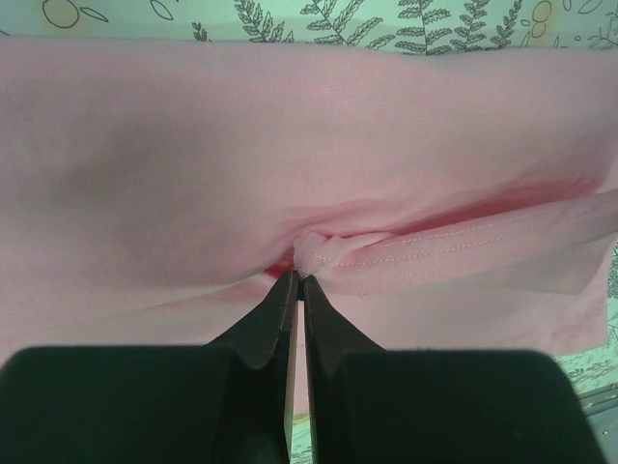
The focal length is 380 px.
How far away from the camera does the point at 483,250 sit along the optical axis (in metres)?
0.18

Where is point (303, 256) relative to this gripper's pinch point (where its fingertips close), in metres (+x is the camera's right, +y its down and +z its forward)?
(0.002, -0.009, 0.007)

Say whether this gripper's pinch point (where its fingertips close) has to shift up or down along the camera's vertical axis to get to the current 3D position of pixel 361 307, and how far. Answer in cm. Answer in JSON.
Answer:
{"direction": "down", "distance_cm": 1.9}

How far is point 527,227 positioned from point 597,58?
0.242 feet

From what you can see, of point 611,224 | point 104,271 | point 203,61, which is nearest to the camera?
point 203,61

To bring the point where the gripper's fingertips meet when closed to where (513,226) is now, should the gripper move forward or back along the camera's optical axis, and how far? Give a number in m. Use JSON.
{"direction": "forward", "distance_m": 0.027}

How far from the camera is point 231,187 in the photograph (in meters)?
0.14

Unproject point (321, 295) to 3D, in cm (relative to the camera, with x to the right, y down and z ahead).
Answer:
(0.6, 1.8, 11.5)

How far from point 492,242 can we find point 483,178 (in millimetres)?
32

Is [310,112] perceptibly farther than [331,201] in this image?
No

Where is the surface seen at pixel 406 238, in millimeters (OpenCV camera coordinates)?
(46, 1, 168)

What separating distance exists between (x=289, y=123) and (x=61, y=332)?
0.397 ft

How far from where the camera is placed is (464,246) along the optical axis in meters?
0.17

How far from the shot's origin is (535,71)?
0.14 metres

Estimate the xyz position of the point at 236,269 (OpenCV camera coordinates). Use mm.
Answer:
(-27, 14, 159)

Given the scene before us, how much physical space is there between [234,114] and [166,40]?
29 millimetres

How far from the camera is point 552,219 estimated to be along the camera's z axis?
0.18m

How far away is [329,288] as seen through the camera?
0.543 feet

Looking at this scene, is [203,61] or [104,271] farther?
[104,271]

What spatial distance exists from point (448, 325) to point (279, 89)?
18.3 centimetres

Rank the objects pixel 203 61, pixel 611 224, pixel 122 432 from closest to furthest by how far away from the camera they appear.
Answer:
1. pixel 122 432
2. pixel 203 61
3. pixel 611 224

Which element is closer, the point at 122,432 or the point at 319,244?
the point at 122,432

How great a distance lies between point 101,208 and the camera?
0.13 metres

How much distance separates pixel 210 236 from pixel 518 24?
14.8 centimetres

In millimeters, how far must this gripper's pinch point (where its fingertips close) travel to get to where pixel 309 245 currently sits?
16

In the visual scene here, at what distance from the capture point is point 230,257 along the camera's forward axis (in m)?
0.15

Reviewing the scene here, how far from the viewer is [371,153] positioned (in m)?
0.14
